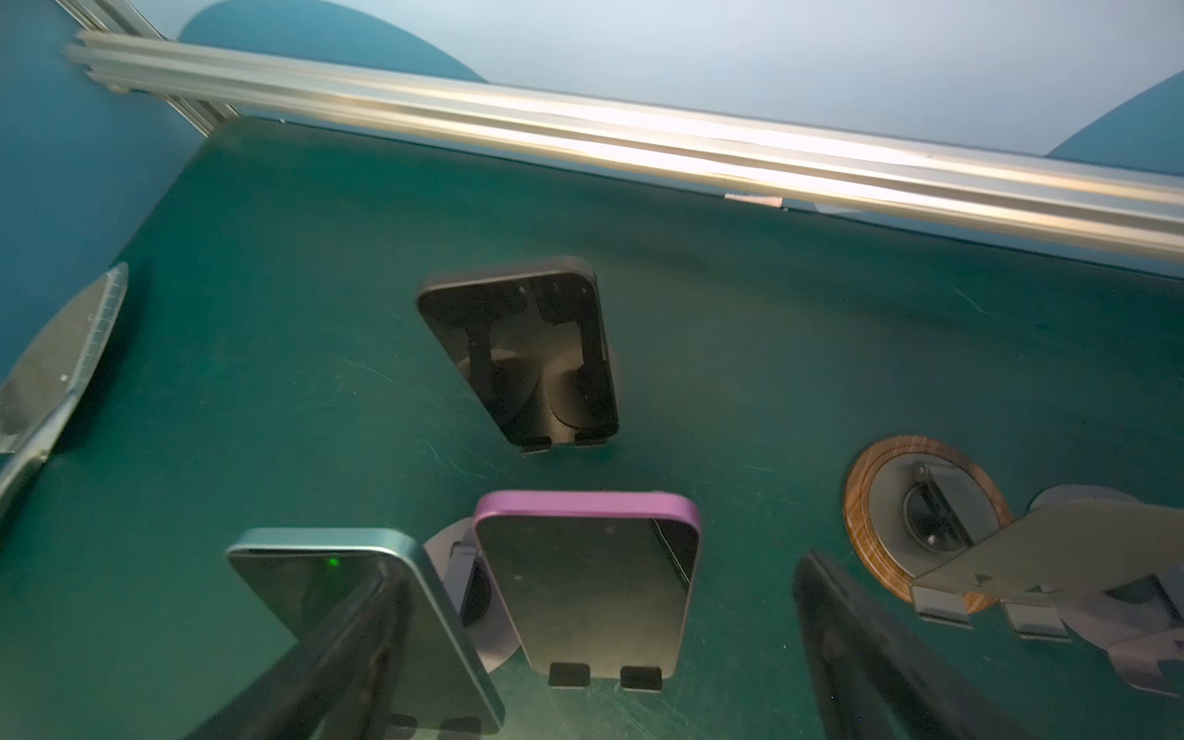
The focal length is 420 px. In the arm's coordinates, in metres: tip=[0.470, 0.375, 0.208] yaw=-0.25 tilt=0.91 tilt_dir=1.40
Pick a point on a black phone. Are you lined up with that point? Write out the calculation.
Black phone: pixel (532, 358)
Going straight down, the gripper lands at: (604, 568)
Gap right in the image ≈ -0.034 m
Gap up in the image ≈ 0.081 m
Image right, in the arm's axes = (cos(yaw), sin(yaw)) = (cos(-0.25), sin(-0.25)) = (0.969, -0.247)
Image up, in the arm's axes = (-sin(yaw), cos(yaw)) = (0.247, 0.969)
Move = gap right × image right + gap up × image up = -0.034 × (0.969, -0.247) + 0.081 × (0.247, 0.969) = (-0.013, 0.087) m
New position = tip + move = (0.470, 0.375) + (-0.013, 0.087) = (0.457, 0.462) m
Distance to move = √((-0.013)² + 0.087²) = 0.088 m
Lined up (within 0.02 m)? 0.088 ≥ 0.02, so no
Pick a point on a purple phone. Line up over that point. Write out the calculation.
Purple phone: pixel (586, 589)
Going straight down, the gripper lands at: (604, 568)
Gap right in the image ≈ -0.007 m
Gap up in the image ≈ -0.007 m
Image right, in the arm's axes = (cos(yaw), sin(yaw)) = (cos(-0.25), sin(-0.25)) = (0.969, -0.247)
Image up, in the arm's axes = (-sin(yaw), cos(yaw)) = (0.247, 0.969)
Move = gap right × image right + gap up × image up = -0.007 × (0.969, -0.247) + (-0.007) × (0.247, 0.969) = (-0.009, -0.005) m
New position = tip + move = (0.470, 0.375) + (-0.009, -0.005) = (0.461, 0.370) m
Distance to move = √((-0.009)² + (-0.005)²) = 0.010 m
Lined up already (within 0.02 m)? 0.010 < 0.02, so yes
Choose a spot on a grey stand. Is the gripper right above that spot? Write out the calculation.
Grey stand: pixel (446, 550)
Going straight down, the gripper lands at: (604, 568)
Gap right in the image ≈ -0.116 m
Gap up in the image ≈ 0.005 m
Image right, in the arm's axes = (cos(yaw), sin(yaw)) = (cos(-0.25), sin(-0.25)) = (0.969, -0.247)
Image up, in the arm's axes = (-sin(yaw), cos(yaw)) = (0.247, 0.969)
Move = gap right × image right + gap up × image up = -0.116 × (0.969, -0.247) + 0.005 × (0.247, 0.969) = (-0.111, 0.033) m
New position = tip + move = (0.470, 0.375) + (-0.111, 0.033) = (0.359, 0.408) m
Distance to move = √((-0.111)² + 0.033²) = 0.116 m
Lined up (within 0.02 m)? 0.116 ≥ 0.02, so no
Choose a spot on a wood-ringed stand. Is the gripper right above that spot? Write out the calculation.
Wood-ringed stand: pixel (859, 506)
Going straight down, the gripper lands at: (604, 568)
Gap right in the image ≈ 0.146 m
Gap up in the image ≈ 0.026 m
Image right, in the arm's axes = (cos(yaw), sin(yaw)) = (cos(-0.25), sin(-0.25)) = (0.969, -0.247)
Image up, in the arm's axes = (-sin(yaw), cos(yaw)) = (0.247, 0.969)
Move = gap right × image right + gap up × image up = 0.146 × (0.969, -0.247) + 0.026 × (0.247, 0.969) = (0.148, -0.011) m
New position = tip + move = (0.470, 0.375) + (0.148, -0.011) = (0.618, 0.364) m
Distance to move = √(0.148² + (-0.011)²) = 0.148 m
Lined up (within 0.02 m)? 0.148 ≥ 0.02, so no
